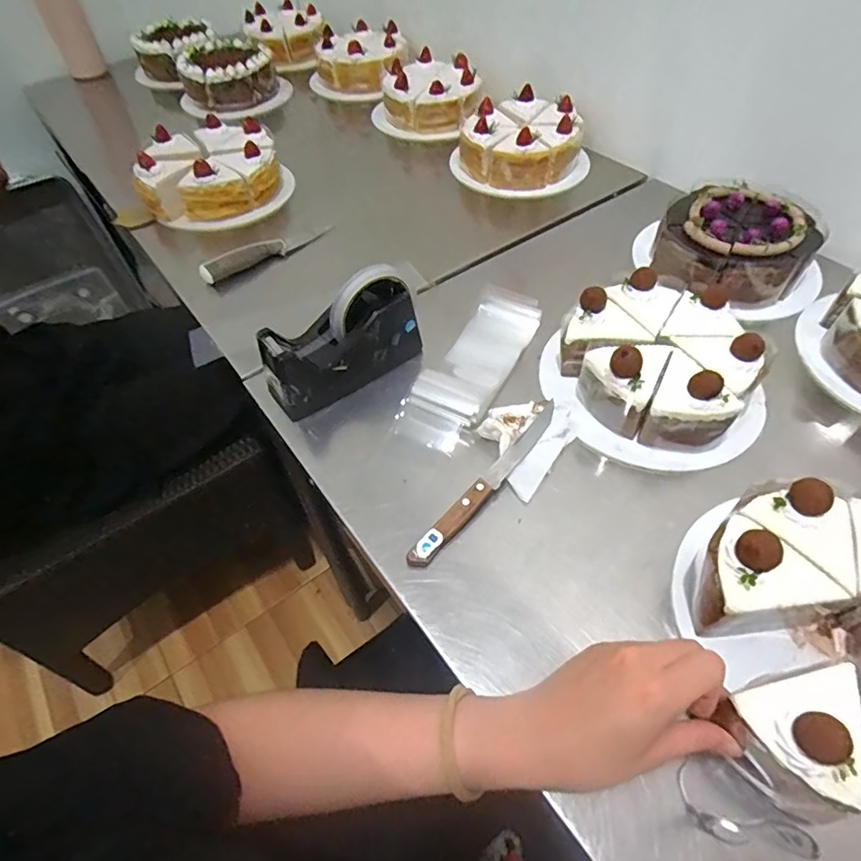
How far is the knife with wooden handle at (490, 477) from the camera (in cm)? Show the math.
Edges: (553, 411), (410, 567)
Real size: about 18.4 cm
Size in pixels = sqrt((553 - 410)^2 + (567 - 411)^2) = 212 px
Focal length: about 510 px
Depth = focal length * real size / size in pixels = 510 * 18.4 / 212 = 44.3 cm
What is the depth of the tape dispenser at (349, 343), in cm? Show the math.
Edges: (266, 384), (411, 298)
Real size: about 16.6 cm
Size in pixels = sqrt((411 - 266)^2 + (384 - 298)^2) = 169 px
Depth = focal length * real size / size in pixels = 510 * 16.6 / 169 = 50.1 cm
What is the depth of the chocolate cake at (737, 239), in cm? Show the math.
Edges: (653, 243), (824, 243)
Real size: about 19.7 cm
Size in pixels = 824 - 653 = 171 px
Depth = focal length * real size / size in pixels = 510 * 19.7 / 171 = 58.8 cm
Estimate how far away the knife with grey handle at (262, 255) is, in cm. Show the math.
Edges: (201, 278), (326, 228)
Real size: about 18.1 cm
Size in pixels = sqrt((326 - 201)^2 + (278 - 228)^2) = 135 px
Depth = focal length * real size / size in pixels = 510 * 18.1 / 135 = 68.4 cm
